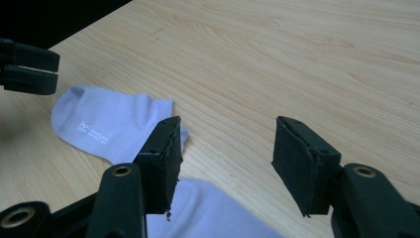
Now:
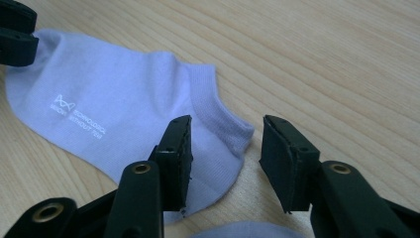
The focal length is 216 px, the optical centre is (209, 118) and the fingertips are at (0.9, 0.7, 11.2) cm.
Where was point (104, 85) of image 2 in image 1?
[109, 115]
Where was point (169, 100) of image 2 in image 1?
[145, 120]
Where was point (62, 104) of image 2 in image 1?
[84, 126]
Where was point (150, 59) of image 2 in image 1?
[135, 98]
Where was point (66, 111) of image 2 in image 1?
[86, 130]
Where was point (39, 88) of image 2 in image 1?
[71, 118]
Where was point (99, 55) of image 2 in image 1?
[106, 97]
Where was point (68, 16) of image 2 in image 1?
[88, 76]
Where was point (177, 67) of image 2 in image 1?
[151, 102]
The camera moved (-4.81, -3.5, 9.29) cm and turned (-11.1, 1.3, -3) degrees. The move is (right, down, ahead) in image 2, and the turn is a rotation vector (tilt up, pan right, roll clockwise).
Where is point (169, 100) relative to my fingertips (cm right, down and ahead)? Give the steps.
In image 1: (145, 120)
Lens distortion: small
Corrected for the turn = (145, 120) rotated by (11.1, -1.3, 3) degrees = (139, 74)
Shift in x = 139 - 169 = -30 px
Pixels from centre = 139 - 209 = -70 px
Depth = (focal length * move right - pixels from centre * move ahead) / shift = (216 * (-4.81) - (-70) * 9.29) / (-30) = (-1038.96 - (-650.3)) / (-30) = -388.66 / (-30) = 13.0 cm
Right of the camera = (x - centre x) * depth / focal length = (169 - 209) * 13.0 / 216 = -2.4 cm
Down from the camera = (y - centre y) * depth / focal length = (100 - 118) * 13.0 / 216 = -1.1 cm
Offset = (right, down, depth) - fingertips = (-2.4, -1.1, 13.0) - (0.9, 0.7, 11.2) = (-3.3, -1.8, 1.8) cm
Between the fingers? no
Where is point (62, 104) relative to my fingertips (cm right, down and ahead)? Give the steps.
In image 1: (84, 126)
Lens distortion: small
Corrected for the turn = (84, 126) rotated by (11.1, -1.3, 3) degrees = (76, 77)
Shift in y = 77 - 104 = -27 px
Pixels from centre = 77 - 118 = -41 px
Depth = (focal length * move down - pixels from centre * move ahead) / shift = (216 * (-3.5) - (-41) * 9.29) / (-27) = (-756 - (-380.89)) / (-27) = -375.11 / (-27) = 13.9 cm
Right of the camera = (x - centre x) * depth / focal length = (62 - 209) * 13.9 / 216 = -9.5 cm
Down from the camera = (y - centre y) * depth / focal length = (104 - 118) * 13.9 / 216 = -0.9 cm
Offset = (right, down, depth) - fingertips = (-9.5, -0.9, 13.9) - (0.9, 0.7, 11.2) = (-10.4, -1.6, 2.7) cm
Between the fingers? no
